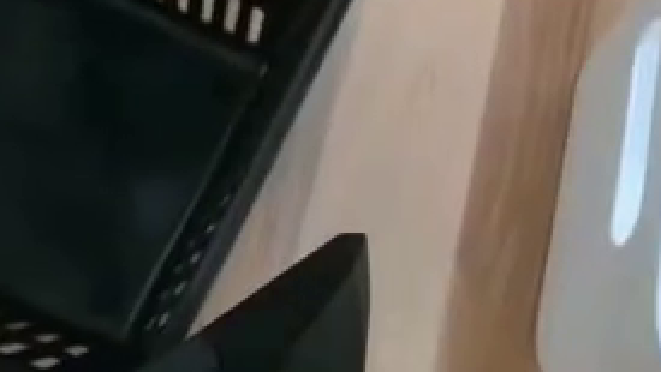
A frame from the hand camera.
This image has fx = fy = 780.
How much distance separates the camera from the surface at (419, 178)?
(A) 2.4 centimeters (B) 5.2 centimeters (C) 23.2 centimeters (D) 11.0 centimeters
C

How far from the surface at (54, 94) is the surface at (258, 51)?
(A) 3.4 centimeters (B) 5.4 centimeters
B

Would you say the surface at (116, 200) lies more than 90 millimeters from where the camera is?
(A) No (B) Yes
B

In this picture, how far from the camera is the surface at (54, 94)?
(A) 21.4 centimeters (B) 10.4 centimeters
A

